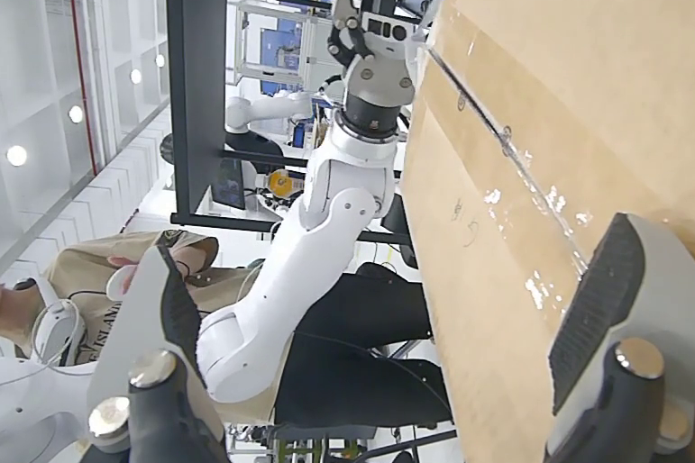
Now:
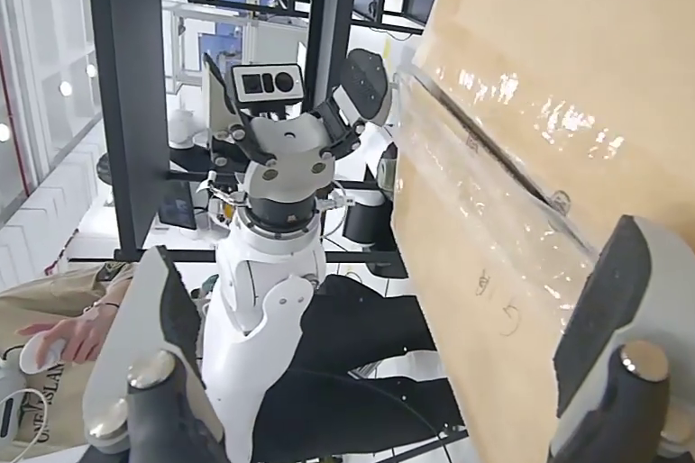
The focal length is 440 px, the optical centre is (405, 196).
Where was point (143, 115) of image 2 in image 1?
[205, 100]
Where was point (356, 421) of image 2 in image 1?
[377, 394]
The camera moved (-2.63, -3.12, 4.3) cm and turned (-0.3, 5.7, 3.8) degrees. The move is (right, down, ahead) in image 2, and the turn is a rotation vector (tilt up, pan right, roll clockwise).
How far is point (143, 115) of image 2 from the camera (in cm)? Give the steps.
Match in image 1: (205, 100)
Lens distortion: small
With the camera's turn undone = (205, 100) rotated by (0.3, -5.7, -3.8) degrees = (143, 108)
Shift in y = 108 - 115 = -7 px, too small to triangulate
Depth: about 75.9 cm
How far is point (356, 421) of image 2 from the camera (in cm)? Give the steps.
Match in image 1: (377, 394)
Lens distortion: small
With the camera's turn undone = (377, 394) rotated by (0.3, -5.7, -3.8) degrees = (346, 396)
Shift in y = 396 - 421 = -25 px
Pixels from centre = 396 - 196 = 200 px
Depth = (focal length * move down - pixels from centre * move ahead) / shift = (440 * (-3.12) - 200 * 4.3) / (-25) = (-1372.8 - 860) / (-25) = -2232.8 / (-25) = 89.3 cm
